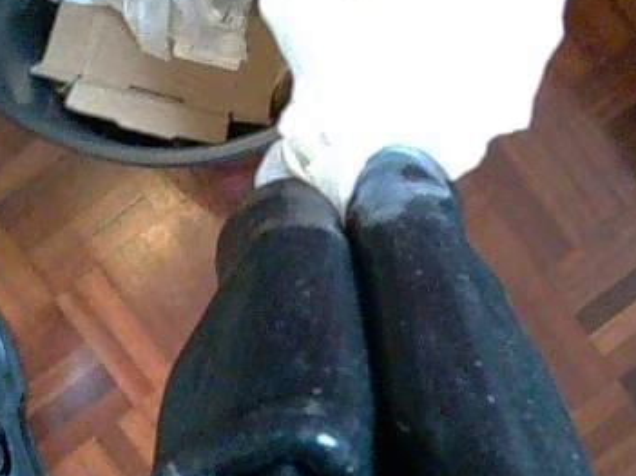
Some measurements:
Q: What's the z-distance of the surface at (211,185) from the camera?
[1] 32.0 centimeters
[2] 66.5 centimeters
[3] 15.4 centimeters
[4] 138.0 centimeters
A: 2
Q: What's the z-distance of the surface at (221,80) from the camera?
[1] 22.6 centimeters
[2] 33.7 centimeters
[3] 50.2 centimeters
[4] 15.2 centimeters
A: 3
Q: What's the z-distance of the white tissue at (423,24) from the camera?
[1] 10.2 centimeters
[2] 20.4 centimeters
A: 1
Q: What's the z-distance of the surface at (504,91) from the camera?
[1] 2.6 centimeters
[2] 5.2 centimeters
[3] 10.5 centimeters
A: 3
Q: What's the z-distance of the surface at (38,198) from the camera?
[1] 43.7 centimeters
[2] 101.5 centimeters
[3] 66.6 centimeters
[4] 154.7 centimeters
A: 3
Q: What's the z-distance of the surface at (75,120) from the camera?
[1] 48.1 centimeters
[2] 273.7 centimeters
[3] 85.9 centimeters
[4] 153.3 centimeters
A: 1
